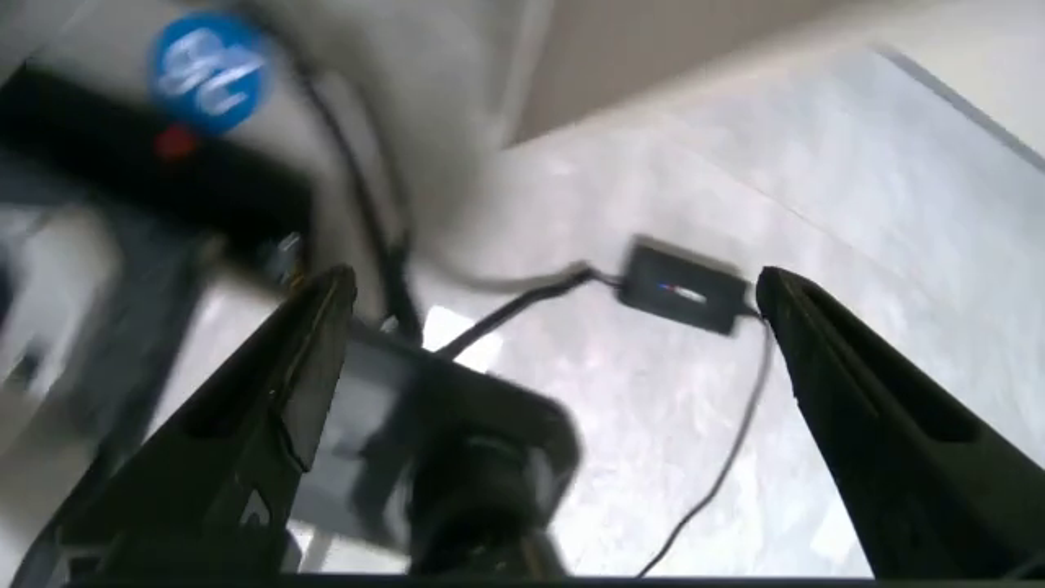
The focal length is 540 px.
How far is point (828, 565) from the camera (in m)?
1.06
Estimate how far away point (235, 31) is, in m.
0.48
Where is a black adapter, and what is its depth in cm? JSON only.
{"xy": [676, 288], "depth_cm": 82.0}
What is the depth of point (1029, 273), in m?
1.00
